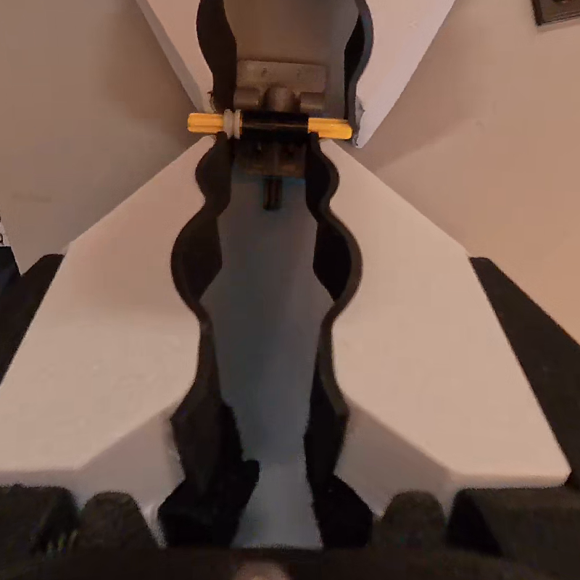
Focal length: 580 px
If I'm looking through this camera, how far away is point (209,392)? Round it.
Roughly 8 cm.
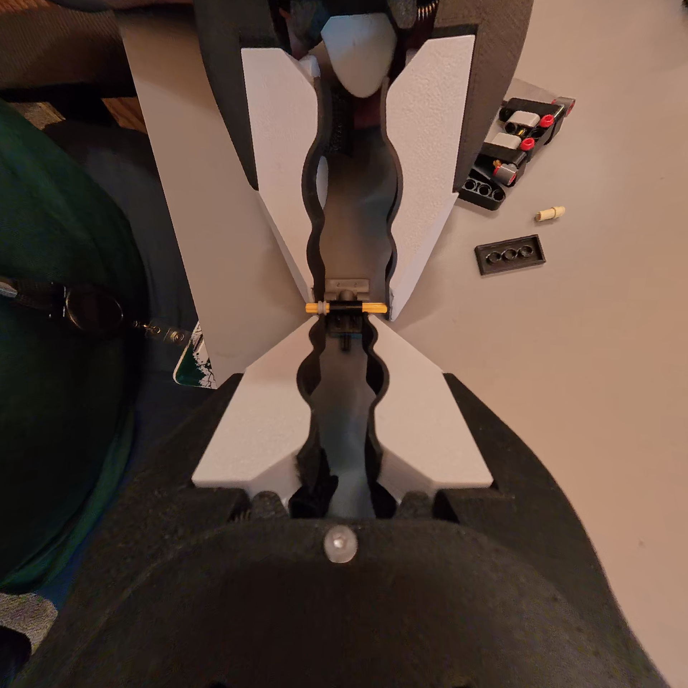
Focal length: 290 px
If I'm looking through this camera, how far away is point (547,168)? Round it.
Roughly 16 cm.
